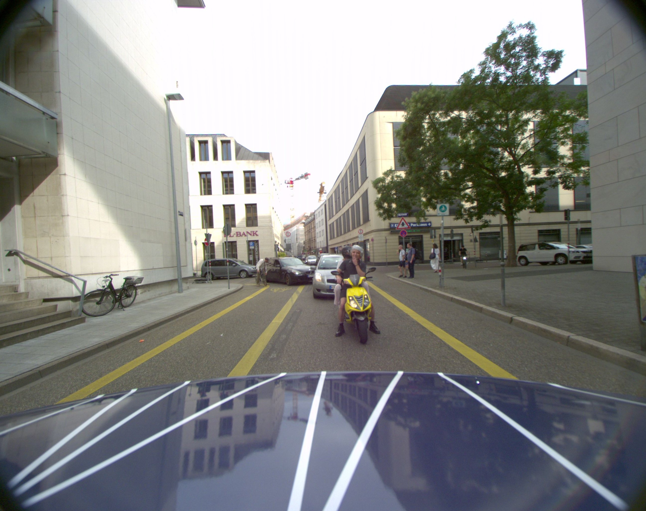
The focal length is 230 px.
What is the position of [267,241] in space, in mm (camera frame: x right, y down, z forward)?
(-6399, -1821, 25322)

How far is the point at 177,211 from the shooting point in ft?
34.6

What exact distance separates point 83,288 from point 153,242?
3.51 m

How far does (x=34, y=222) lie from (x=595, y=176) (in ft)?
60.5

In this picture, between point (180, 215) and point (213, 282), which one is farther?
point (213, 282)

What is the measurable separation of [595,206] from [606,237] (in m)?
1.30

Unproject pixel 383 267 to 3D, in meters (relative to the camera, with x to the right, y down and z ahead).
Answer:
(6.23, 0.98, 23.89)

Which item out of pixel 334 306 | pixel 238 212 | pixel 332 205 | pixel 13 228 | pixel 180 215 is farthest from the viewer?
pixel 332 205

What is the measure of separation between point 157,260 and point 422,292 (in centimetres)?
1053

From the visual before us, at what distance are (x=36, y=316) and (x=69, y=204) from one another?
2731 mm

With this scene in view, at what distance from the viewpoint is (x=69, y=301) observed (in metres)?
5.62

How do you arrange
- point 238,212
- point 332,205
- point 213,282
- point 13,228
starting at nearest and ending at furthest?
point 13,228
point 213,282
point 238,212
point 332,205

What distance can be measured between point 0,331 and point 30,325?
1.22ft

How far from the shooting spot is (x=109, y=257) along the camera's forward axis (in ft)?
22.2

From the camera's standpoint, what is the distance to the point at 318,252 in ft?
258

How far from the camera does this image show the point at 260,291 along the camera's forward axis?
36.0 ft

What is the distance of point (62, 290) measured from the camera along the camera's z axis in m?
5.58

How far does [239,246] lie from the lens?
82.4 ft

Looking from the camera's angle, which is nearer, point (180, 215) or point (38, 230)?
point (38, 230)

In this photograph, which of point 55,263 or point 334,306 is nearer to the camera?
point 334,306

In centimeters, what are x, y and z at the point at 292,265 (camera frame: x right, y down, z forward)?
(-186, 44, 1347)

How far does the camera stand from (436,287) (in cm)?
897

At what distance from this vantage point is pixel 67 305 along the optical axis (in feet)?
18.6
